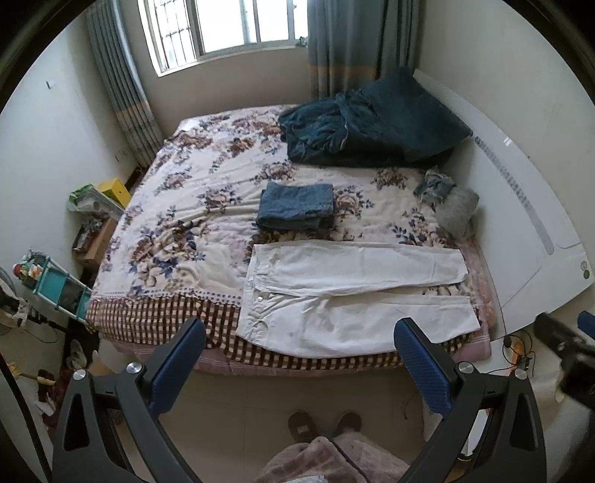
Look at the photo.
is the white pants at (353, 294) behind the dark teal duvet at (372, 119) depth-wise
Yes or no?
No
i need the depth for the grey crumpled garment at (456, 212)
0.818 metres
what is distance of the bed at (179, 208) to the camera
0.995 metres
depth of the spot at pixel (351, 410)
0.939 metres
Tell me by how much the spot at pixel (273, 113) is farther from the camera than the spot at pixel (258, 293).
0.703 metres
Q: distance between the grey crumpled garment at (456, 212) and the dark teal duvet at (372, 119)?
0.694 metres
